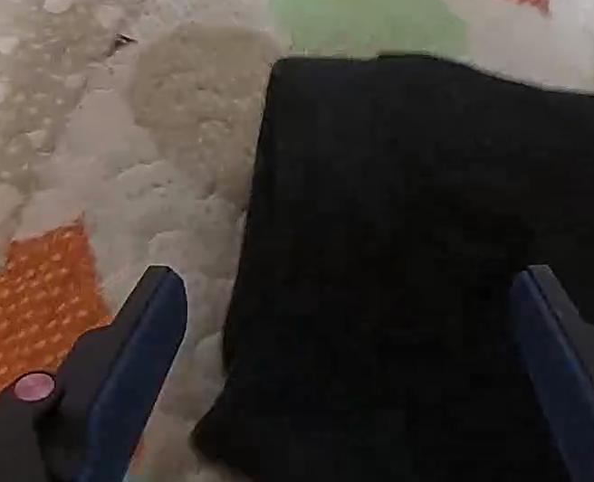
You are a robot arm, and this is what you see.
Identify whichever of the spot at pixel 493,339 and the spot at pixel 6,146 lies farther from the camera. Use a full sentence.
Between the spot at pixel 493,339 and the spot at pixel 6,146, the more distant from the lens is the spot at pixel 6,146.
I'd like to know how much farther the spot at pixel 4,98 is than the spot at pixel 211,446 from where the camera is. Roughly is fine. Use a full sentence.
The distance from the camera to the spot at pixel 4,98 minus the distance to the spot at pixel 211,446 comes out to 4 cm.
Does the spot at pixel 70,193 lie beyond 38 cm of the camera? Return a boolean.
false
